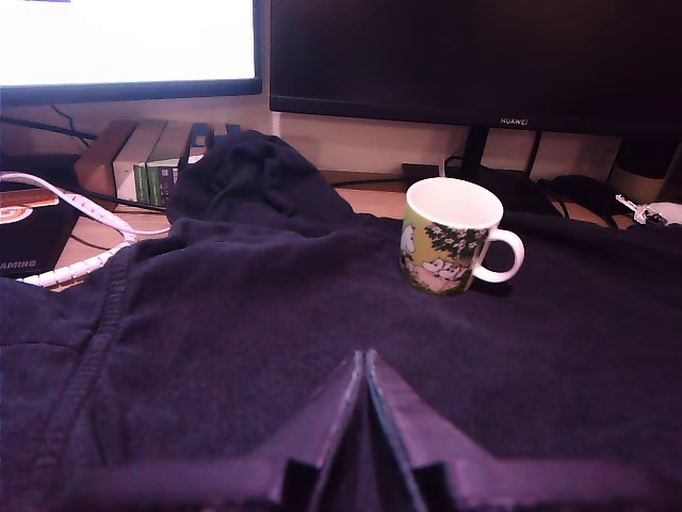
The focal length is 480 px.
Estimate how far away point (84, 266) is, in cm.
40.0
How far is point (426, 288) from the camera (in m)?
0.43
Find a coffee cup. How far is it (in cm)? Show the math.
Location: (453, 237)
Endpoints: (401, 235), (516, 235)
Span in pixels = 516 - 401 = 115 px
Real span ≈ 9.5 cm
Depth = focal length * real span / span in pixels = 480 * 9.5 / 115 = 39.7 cm
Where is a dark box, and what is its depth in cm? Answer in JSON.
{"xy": [27, 230], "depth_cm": 43.9}
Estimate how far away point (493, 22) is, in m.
0.48
